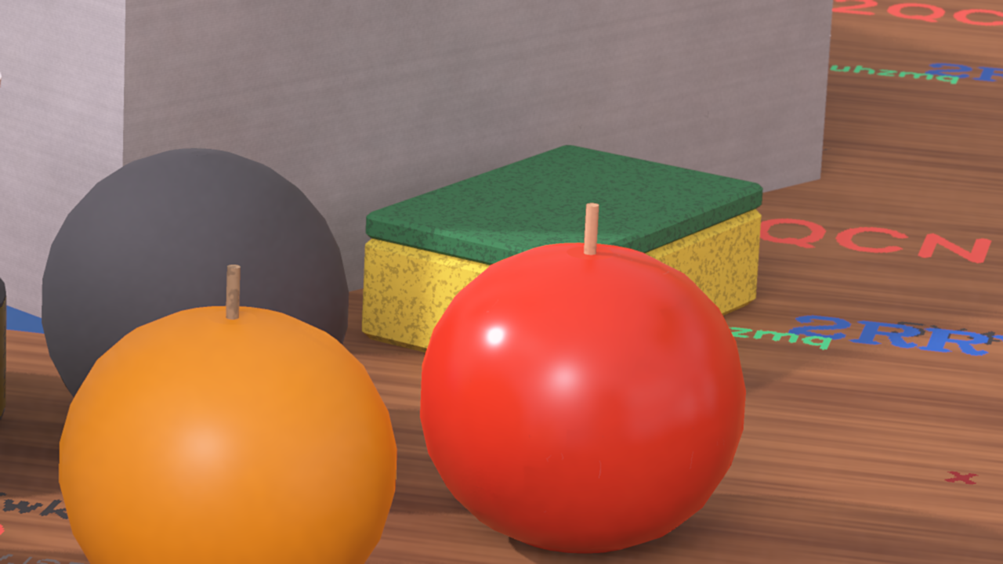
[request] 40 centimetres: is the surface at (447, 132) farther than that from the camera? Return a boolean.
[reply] true
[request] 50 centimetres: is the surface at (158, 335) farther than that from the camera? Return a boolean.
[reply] true
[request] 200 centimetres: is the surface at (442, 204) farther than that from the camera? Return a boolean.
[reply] false
